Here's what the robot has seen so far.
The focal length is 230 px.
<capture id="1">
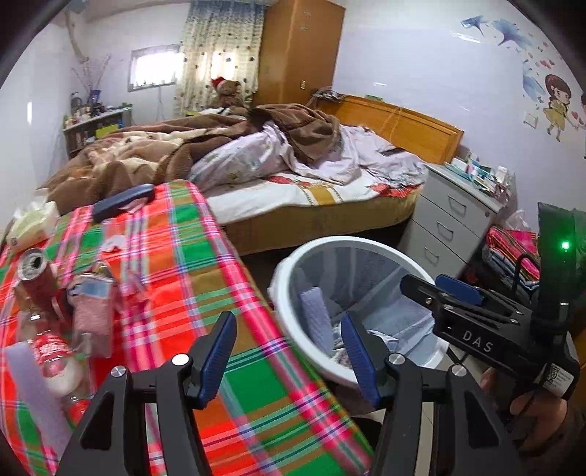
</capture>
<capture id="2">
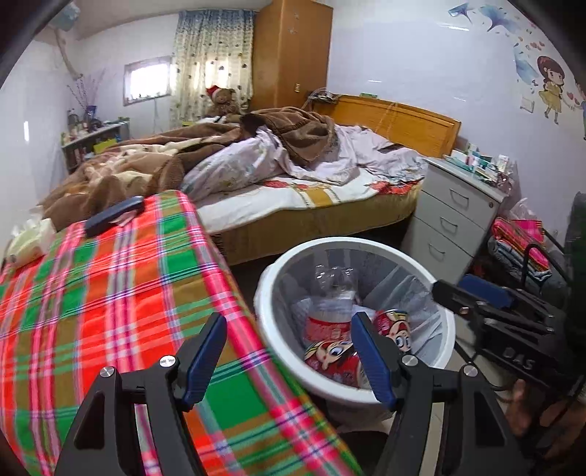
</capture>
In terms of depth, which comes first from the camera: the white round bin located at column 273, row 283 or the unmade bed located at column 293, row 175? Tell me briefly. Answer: Should be the white round bin.
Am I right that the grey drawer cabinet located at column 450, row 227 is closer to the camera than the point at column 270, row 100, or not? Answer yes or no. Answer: Yes.
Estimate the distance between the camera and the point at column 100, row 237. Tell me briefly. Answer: It's 30.1 cm away.
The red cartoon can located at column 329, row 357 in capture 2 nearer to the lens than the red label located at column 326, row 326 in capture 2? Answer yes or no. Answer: Yes.
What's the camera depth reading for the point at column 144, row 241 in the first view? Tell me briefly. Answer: Roughly 28.8 cm.
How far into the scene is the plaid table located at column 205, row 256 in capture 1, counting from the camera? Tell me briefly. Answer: About 28.2 cm from the camera.
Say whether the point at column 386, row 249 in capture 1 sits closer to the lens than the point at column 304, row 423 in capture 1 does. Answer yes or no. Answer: No.
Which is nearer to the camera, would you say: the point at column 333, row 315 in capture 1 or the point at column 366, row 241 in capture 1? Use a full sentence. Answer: The point at column 366, row 241 in capture 1 is in front.
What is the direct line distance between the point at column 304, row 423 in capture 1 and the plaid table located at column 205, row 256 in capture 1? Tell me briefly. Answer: 22.7 cm
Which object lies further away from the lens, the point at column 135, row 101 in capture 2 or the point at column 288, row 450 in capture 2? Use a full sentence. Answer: The more distant is the point at column 135, row 101 in capture 2.
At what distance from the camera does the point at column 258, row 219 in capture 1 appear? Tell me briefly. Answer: Estimated at 64.0 cm.
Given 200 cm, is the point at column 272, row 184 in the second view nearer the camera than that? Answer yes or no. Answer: Yes.
